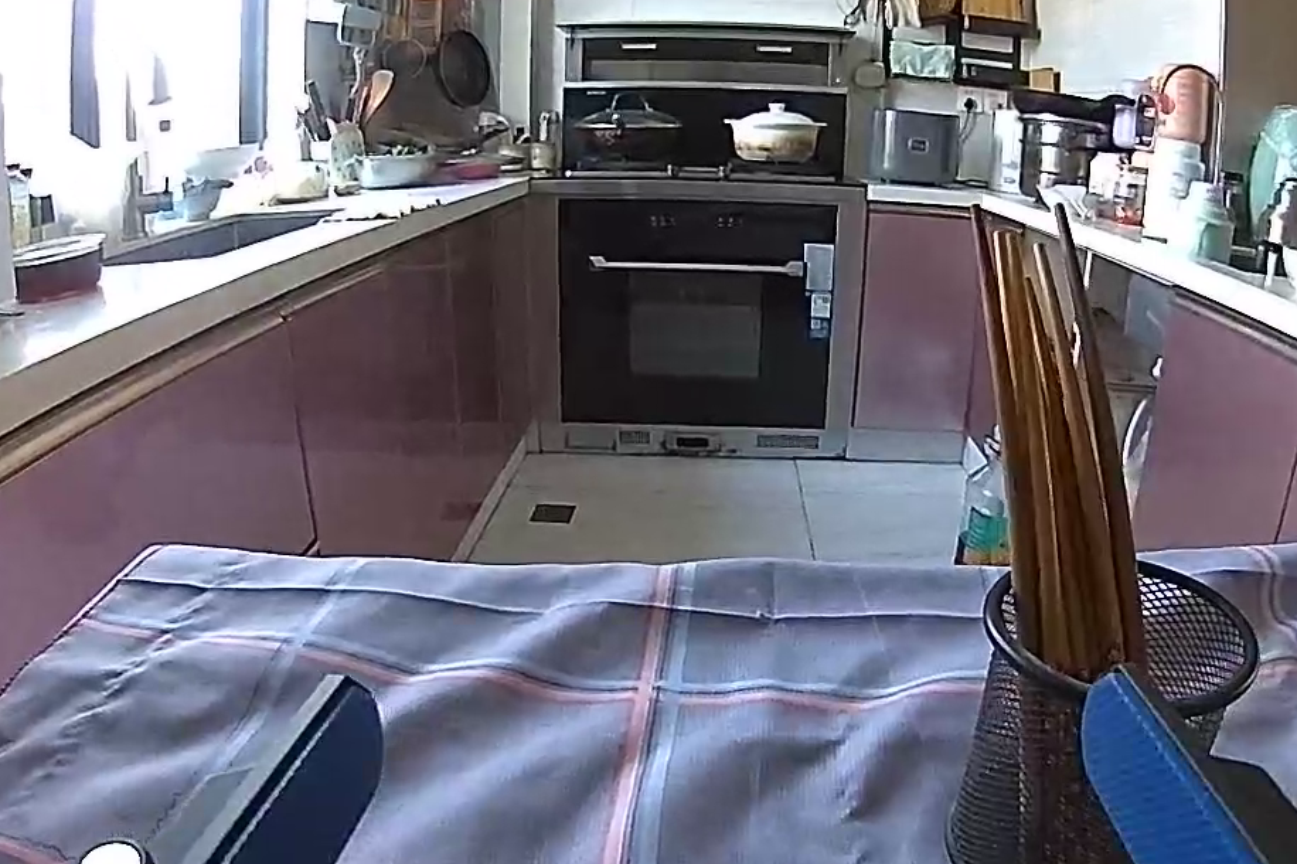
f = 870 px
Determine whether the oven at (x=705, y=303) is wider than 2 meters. no
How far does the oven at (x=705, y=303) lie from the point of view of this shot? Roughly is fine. Somewhere near 237 centimeters.
